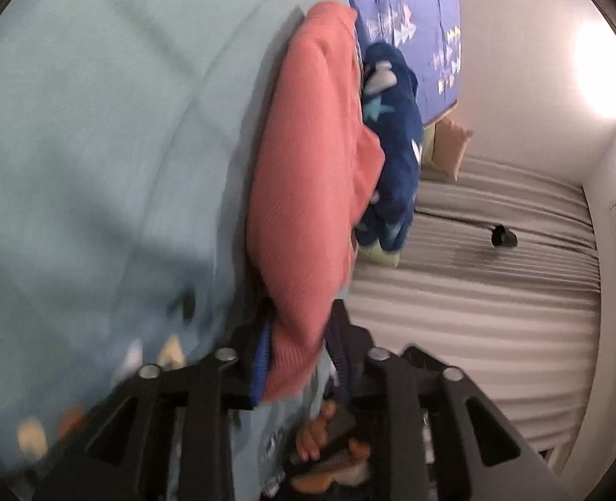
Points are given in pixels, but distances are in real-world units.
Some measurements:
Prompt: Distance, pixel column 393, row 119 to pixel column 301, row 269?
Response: roughly 30.2 cm

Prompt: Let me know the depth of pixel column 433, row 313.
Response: That's 125.3 cm.

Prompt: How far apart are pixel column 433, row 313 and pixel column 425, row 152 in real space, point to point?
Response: About 95.3 cm apart.

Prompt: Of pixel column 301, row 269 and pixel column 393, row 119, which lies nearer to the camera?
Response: Pixel column 301, row 269.

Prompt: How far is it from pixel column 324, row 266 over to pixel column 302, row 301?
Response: Best guess: 1.8 cm.

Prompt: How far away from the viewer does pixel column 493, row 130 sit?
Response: The camera is 117.9 cm from pixel column 493, row 130.

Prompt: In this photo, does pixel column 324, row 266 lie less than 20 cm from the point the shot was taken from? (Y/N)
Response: Y

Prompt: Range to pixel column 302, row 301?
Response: Maybe 10.6 cm.

